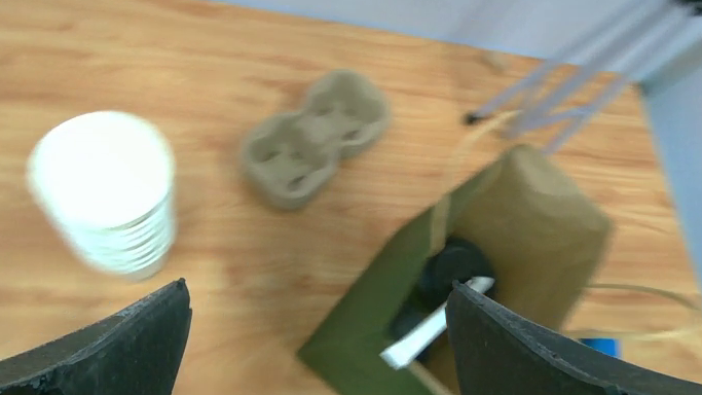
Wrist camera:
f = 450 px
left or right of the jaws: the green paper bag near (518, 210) The green paper bag near (518, 210)? right.
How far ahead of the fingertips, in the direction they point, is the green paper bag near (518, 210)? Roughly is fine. It's 21 centimeters.
